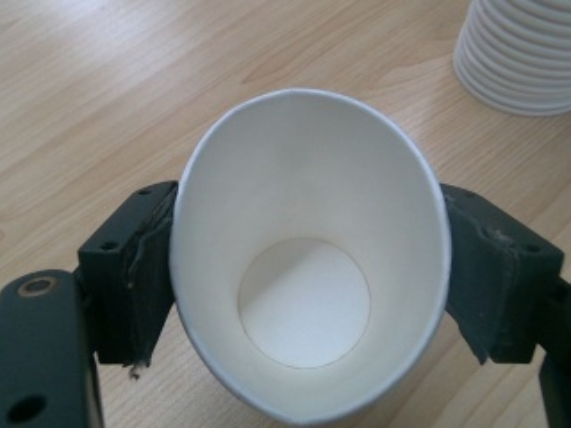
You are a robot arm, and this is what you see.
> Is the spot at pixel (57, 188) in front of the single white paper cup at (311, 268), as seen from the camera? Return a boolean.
False
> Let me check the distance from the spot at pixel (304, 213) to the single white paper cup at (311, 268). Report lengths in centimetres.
2.0 cm.
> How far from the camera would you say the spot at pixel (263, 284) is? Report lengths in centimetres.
13.6 cm.
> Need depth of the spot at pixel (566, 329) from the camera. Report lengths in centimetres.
6.6 cm.
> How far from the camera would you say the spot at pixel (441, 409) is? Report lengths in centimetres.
14.2 cm.
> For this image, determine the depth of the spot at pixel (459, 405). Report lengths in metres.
0.142 m.
